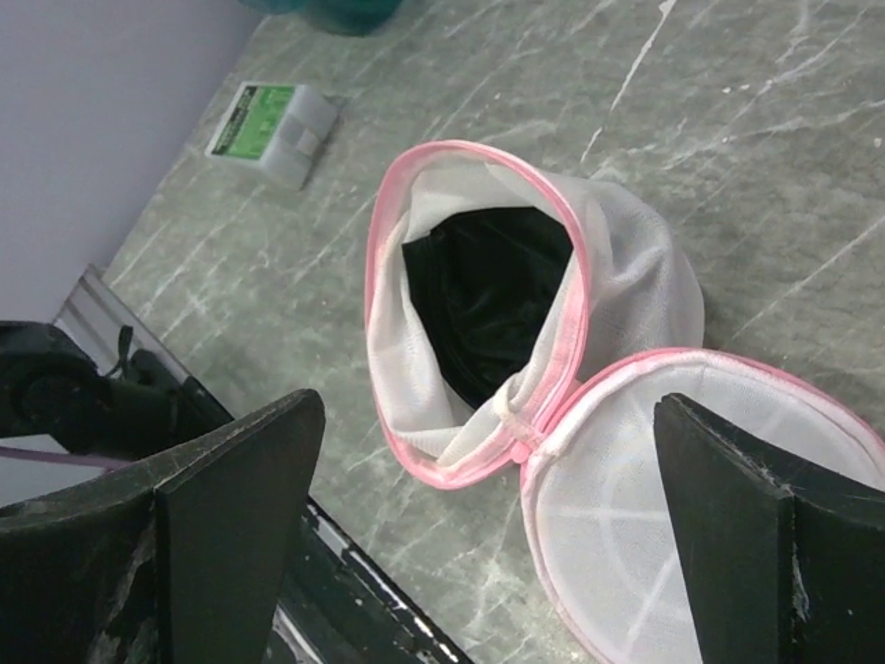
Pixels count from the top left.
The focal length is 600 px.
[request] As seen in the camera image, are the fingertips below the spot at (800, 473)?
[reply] no
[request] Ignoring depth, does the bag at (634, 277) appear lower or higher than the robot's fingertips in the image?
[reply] higher
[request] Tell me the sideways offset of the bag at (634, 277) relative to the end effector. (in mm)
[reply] 59 mm to the right
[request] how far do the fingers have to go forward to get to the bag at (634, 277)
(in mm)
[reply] around 105 mm
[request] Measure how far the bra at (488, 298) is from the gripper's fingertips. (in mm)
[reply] around 202 mm
